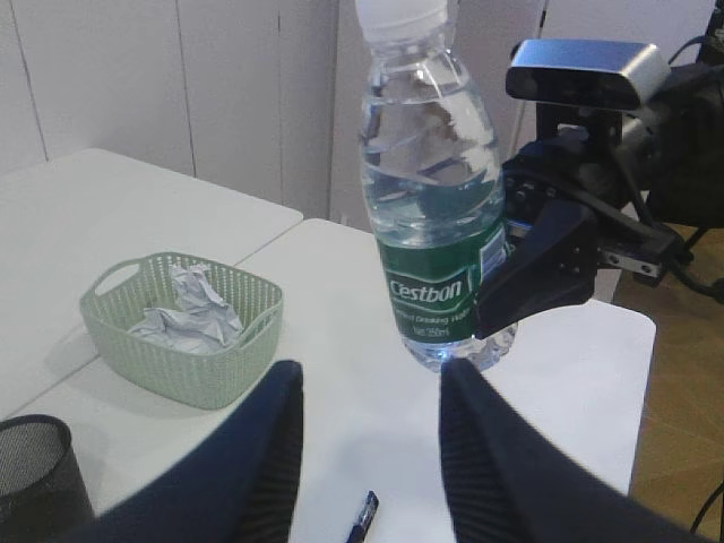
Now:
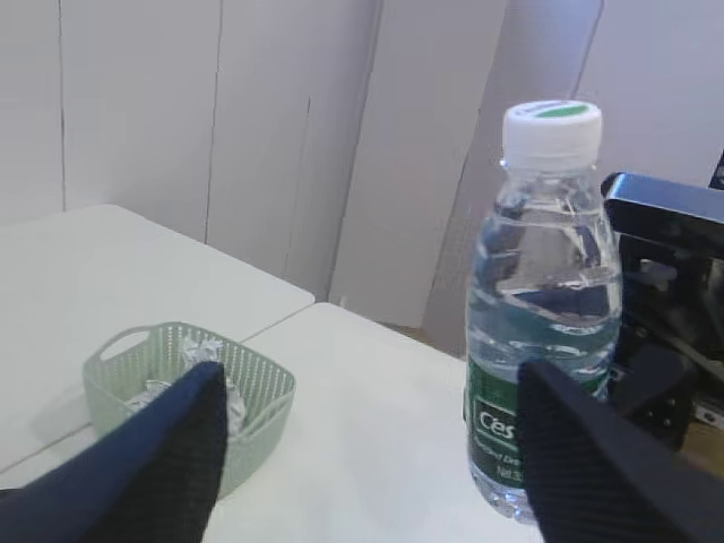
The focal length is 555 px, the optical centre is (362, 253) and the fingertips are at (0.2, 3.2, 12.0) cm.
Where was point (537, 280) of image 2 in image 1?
[414, 157]
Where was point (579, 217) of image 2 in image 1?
[442, 87]
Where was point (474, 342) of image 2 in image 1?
[377, 226]
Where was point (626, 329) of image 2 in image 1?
[531, 190]
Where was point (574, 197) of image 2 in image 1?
[432, 65]
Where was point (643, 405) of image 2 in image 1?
[544, 255]
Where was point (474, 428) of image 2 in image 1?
[391, 298]
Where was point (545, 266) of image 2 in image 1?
[419, 143]
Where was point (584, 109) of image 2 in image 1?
out of view
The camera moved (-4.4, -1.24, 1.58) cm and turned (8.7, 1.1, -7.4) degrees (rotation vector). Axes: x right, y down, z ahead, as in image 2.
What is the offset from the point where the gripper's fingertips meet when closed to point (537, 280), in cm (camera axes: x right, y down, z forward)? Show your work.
In image 1: (414, 157)
Lens distortion: small
Corrected for the turn = (414, 157) rotated by (-8.7, -1.1, 7.4) degrees = (409, 249)
Parallax in x = 409 - 537 = -128 px
Pixels from centre = 409 - 362 = 47 px
Depth = (focal length * move right - pixels from centre * move ahead) / parallax = (555 * (-4.4) - 47 * 1.58) / (-128) = (-2442 - 74.26) / (-128) = -2516.26 / (-128) = 19.7 cm
Right of the camera = (x - centre x) * depth / focal length = (537 - 362) * 19.7 / 555 = 6.2 cm
Down from the camera = (y - centre y) * depth / focal length = (280 - 253) * 19.7 / 555 = 1.0 cm
From the fingertips = (right, down, depth) - fingertips = (6.2, 1.0, 19.7) - (0.2, 3.2, 12.0) = (6.0, -2.2, 7.7) cm
Between the fingers? no
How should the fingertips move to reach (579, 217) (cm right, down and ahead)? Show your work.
In image 1: (442, 87)
Lens distortion: small
Corrected for the turn = (442, 87) rotated by (-8.7, -1.1, 7.4) degrees = (444, 186)
Parallax in x = 444 - 579 = -135 px
Pixels from centre = 444 - 362 = 82 px
Depth = (focal length * move right - pixels from centre * move ahead) / parallax = (555 * (-4.4) - 82 * 1.58) / (-135) = (-2442 - 129.56) / (-135) = -2571.56 / (-135) = 19.0 cm
Right of the camera = (x - centre x) * depth / focal length = (579 - 362) * 19.0 / 555 = 7.4 cm
Down from the camera = (y - centre y) * depth / focal length = (217 - 253) * 19.0 / 555 = -1.2 cm
From the fingertips = (right, down, depth) - fingertips = (7.4, -1.2, 19.0) - (0.2, 3.2, 12.0) = (7.2, -4.4, 7.0) cm
Between the fingers? no
